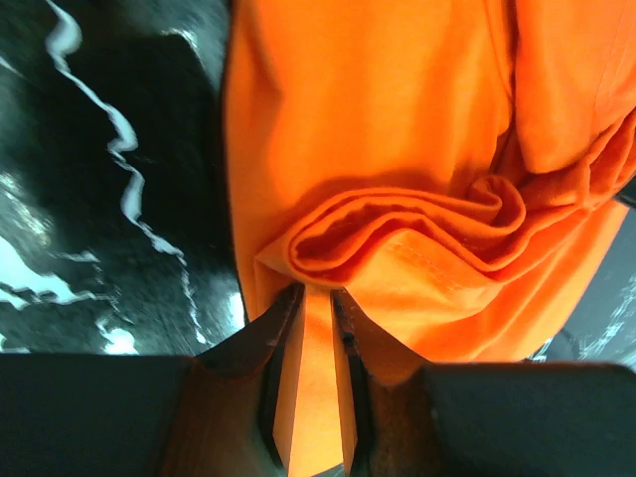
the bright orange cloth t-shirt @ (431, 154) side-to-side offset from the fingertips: Right 0.040 m
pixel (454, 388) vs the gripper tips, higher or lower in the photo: Lower
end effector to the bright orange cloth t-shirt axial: 0.026 m
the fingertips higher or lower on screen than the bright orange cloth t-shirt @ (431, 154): Lower
